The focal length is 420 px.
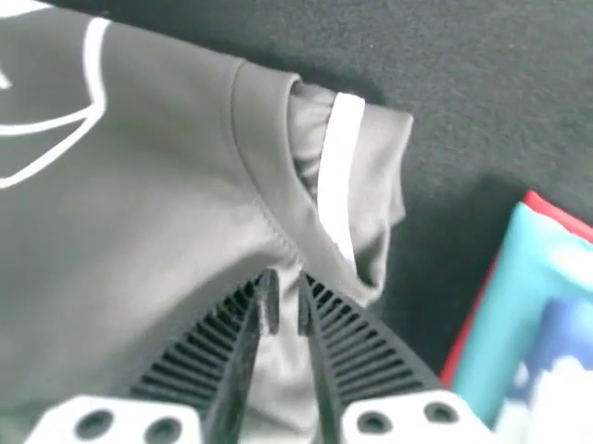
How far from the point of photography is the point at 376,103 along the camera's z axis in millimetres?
174

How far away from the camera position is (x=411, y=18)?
171 millimetres

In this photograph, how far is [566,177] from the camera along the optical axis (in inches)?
7.22

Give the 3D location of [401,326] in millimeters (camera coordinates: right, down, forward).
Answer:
(49, 49, 187)

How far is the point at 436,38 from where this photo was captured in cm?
17.3

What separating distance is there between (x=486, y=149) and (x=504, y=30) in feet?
0.162

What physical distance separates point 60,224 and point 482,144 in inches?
6.62

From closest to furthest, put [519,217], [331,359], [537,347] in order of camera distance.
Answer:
1. [331,359]
2. [537,347]
3. [519,217]

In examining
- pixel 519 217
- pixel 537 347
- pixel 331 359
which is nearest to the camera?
pixel 331 359

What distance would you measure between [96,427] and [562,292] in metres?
0.146

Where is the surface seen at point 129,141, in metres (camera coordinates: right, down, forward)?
(-0.057, -0.026, 0.149)

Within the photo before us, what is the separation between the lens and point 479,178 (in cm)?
18.1

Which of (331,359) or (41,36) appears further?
(41,36)

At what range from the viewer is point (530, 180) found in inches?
7.16

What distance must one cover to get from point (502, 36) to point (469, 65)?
18mm

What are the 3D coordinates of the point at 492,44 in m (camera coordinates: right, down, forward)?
(0.083, -0.071, 0.175)

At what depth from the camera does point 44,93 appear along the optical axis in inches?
5.65

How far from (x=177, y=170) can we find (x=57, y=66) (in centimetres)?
5.1

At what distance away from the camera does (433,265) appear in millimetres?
185

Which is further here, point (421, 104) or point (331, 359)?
point (421, 104)

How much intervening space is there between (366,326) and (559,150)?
144 millimetres

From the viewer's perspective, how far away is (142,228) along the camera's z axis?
15.0 centimetres

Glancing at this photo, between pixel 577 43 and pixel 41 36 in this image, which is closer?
pixel 41 36
